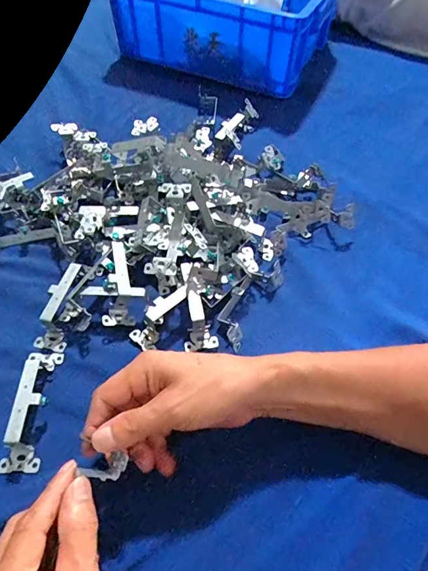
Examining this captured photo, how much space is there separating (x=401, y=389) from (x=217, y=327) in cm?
17.8

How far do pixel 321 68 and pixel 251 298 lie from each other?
48.2 centimetres

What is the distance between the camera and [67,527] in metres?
0.247

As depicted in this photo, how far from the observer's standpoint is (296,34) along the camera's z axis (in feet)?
1.764

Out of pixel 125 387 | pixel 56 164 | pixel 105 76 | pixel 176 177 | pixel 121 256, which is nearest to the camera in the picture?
pixel 125 387

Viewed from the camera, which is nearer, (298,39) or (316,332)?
(316,332)

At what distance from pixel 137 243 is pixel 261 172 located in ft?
0.674

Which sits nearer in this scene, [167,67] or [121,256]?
[121,256]

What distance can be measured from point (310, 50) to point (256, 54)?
0.375ft

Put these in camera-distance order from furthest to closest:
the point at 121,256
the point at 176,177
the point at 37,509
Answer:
1. the point at 176,177
2. the point at 121,256
3. the point at 37,509

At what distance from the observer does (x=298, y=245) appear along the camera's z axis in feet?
1.502

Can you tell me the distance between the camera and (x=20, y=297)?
420 mm

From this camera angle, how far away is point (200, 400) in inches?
11.21

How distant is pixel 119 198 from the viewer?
18.38 inches

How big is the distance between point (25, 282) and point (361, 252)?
38.7 cm

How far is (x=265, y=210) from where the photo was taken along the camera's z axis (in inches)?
18.84

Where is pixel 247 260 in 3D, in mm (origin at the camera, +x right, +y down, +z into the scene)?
(36, -27, 418)

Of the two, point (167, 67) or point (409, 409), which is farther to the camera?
point (167, 67)

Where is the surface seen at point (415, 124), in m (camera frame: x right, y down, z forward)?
(0.346, -0.276, 0.654)

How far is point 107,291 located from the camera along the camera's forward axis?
1.276ft

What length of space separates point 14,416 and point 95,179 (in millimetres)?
282

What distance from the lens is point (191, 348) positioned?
1.259 feet

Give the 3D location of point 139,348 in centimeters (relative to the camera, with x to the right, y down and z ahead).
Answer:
(-7.4, 6.2, 38.3)
